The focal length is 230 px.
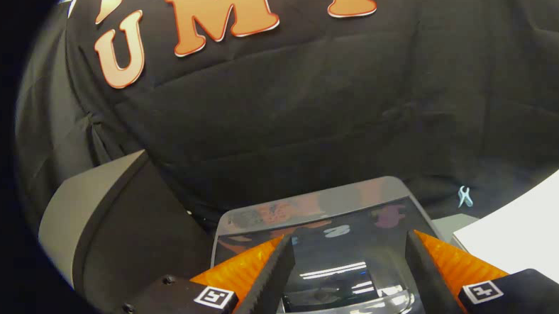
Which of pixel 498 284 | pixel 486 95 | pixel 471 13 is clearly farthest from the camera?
pixel 486 95

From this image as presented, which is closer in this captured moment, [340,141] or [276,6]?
[276,6]

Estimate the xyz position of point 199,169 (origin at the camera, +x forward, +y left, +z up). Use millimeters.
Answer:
(970, 351, -60)

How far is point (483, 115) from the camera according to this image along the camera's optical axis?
2.058 feet

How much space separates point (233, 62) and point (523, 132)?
1.058 m

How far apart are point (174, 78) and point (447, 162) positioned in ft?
3.749

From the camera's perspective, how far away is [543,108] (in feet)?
1.200

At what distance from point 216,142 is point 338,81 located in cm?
51.5

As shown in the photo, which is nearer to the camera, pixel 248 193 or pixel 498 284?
pixel 498 284

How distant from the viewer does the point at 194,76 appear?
0.729 metres

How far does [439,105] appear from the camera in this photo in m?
0.662

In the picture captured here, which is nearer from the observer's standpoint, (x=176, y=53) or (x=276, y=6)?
(x=276, y=6)

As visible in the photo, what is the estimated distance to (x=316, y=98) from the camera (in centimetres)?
72.1

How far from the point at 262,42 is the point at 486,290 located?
76.4 cm

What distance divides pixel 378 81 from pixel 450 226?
2.589 ft

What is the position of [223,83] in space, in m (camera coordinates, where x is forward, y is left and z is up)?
(0.733, 0.200, 0.273)

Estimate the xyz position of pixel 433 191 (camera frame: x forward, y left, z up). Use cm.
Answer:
(89.0, -69.1, -19.7)

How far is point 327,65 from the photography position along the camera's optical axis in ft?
2.150

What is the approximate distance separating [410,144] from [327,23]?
1.931 feet

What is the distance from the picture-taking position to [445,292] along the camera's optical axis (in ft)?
0.206

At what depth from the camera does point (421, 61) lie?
0.589 m

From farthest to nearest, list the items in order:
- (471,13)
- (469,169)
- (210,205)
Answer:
(210,205) > (469,169) > (471,13)

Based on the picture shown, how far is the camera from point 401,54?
59.1cm
